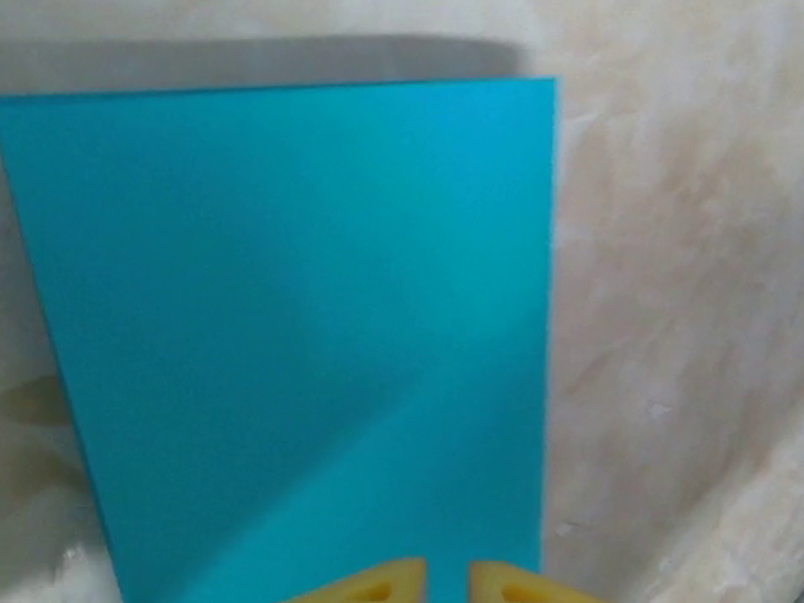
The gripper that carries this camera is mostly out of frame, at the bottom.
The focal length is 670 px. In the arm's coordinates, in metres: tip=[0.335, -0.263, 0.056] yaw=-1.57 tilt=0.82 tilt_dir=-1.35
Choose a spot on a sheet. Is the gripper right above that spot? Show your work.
Sheet: at (284, 328)
Spot straight below the gripper: (321, 514)
Gap right in the image ≈ -0.005 m
Gap up in the image ≈ 0.034 m
Image right, in the arm's axes = (cos(yaw), sin(yaw)) = (cos(-1.57), sin(-1.57)) = (0.001, -1.000)
Image up, in the arm's axes = (-sin(yaw), cos(yaw)) = (1.000, 0.001)
Move = gap right × image right + gap up × image up = -0.005 × (0.001, -1.000) + 0.034 × (1.000, 0.001) = (0.034, 0.005) m
New position = tip + move = (0.335, -0.263) + (0.034, 0.005) = (0.369, -0.258) m
Length of the move = √(0.034² + 0.005²) = 0.034 m
Lined up (within 0.02 m)? 0.034 ≥ 0.02, so no
